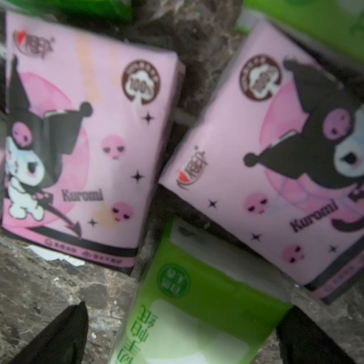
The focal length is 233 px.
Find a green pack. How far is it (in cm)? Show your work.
Pixel: (191, 326)
Endpoints: (135, 296), (256, 353)
Size in the image = √((256 - 135)² + (353 - 296)²) = 134 px
True size ≈ 5.0 cm
Distance = focal length · true size / size in the image = 233 · 5.0 / 134 = 8.7 cm
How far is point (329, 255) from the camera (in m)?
0.075
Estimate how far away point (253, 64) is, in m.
0.061
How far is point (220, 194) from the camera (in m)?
0.072
